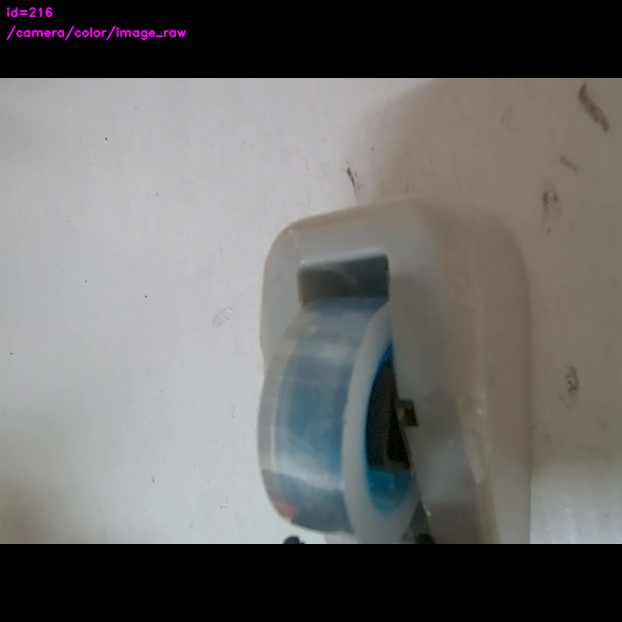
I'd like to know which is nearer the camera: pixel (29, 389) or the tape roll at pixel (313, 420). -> The tape roll at pixel (313, 420) is closer to the camera.
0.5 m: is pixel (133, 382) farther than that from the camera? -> No.
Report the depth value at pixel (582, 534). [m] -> Its depth is about 0.095 m.
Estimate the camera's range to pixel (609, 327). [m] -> Its depth is about 0.092 m.
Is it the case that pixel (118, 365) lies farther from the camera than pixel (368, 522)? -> Yes.
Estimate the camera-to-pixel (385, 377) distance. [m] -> 0.075 m, roughly.
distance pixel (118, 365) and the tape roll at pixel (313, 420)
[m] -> 0.189 m
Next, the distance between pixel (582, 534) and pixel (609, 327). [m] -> approx 0.054 m
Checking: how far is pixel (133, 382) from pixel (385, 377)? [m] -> It's about 0.181 m.
